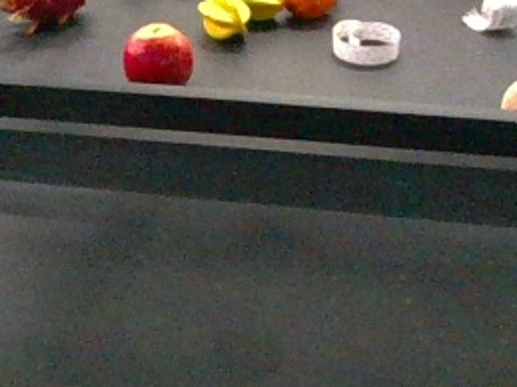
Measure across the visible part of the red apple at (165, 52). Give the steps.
Real span ≈ 8.8 cm
Edges: (124, 52), (192, 52)
Apparent span = 192 − 124 = 68 px
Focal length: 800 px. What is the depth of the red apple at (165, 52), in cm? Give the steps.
Distance = focal length × real span ÷ apparent span = 800 × 8.8 ÷ 68 = 103.5 cm
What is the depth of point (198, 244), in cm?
78.6
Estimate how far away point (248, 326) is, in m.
0.69
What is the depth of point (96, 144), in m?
0.85
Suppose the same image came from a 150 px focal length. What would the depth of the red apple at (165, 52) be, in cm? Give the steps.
Distance = focal length × real span ÷ apparent span = 150 × 8.8 ÷ 68 = 19.4 cm
